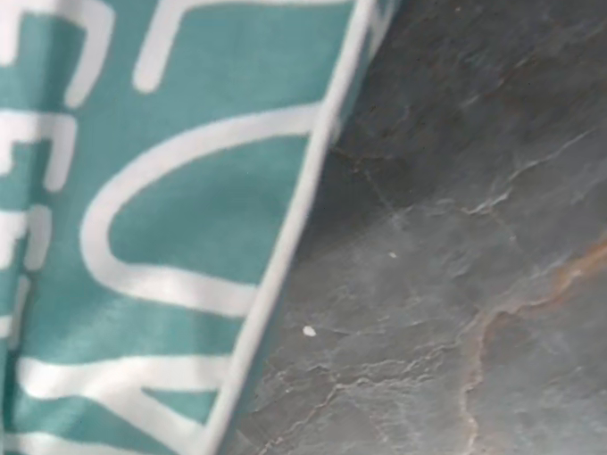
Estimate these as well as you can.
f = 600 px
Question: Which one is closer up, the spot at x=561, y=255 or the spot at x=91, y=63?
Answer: The spot at x=91, y=63.

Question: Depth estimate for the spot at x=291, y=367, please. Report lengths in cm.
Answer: 25.5 centimeters.

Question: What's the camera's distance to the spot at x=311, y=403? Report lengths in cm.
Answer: 25.2 centimeters.

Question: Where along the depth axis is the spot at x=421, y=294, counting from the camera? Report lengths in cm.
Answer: 23.9 centimeters.

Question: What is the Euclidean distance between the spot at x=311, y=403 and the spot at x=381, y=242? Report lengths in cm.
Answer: 6.4 centimeters.

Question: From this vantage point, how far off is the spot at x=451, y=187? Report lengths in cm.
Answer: 23.6 centimeters.

